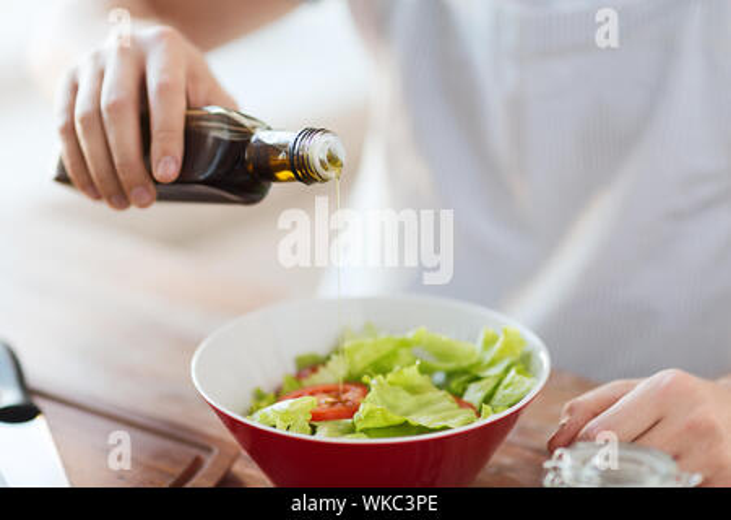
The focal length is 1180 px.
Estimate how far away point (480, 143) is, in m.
0.979
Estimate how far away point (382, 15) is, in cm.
97.1
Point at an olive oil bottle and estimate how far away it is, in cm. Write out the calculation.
Pixel: (241, 158)
Edge pixels: (59, 164), (341, 151)
Span in pixels = √((341 − 59)² + (164 − 151)²) = 282 px
True span ≈ 17.4 cm
Depth = focal length × true span / span in pixels = 1180 × 17.4 / 282 = 72.8 cm
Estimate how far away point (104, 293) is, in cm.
97.8
